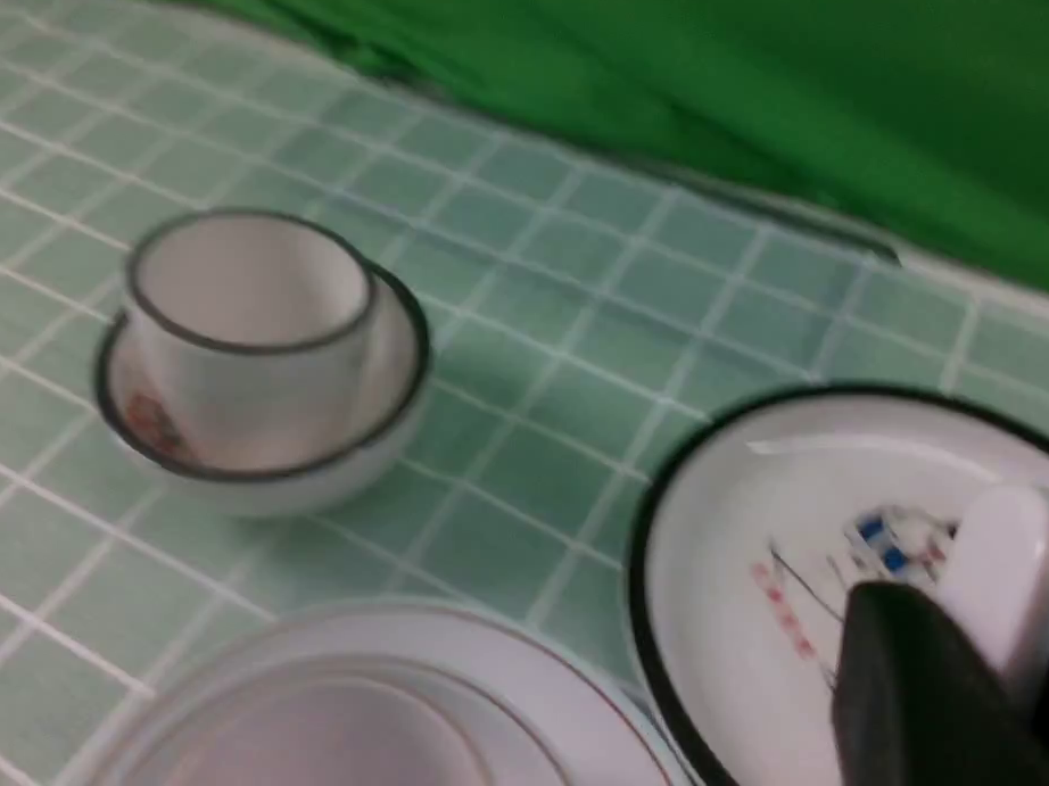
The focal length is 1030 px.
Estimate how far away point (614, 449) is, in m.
0.397
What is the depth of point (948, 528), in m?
0.369
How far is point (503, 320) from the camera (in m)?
0.443
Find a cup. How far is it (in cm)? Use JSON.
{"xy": [253, 289], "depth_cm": 35.9}
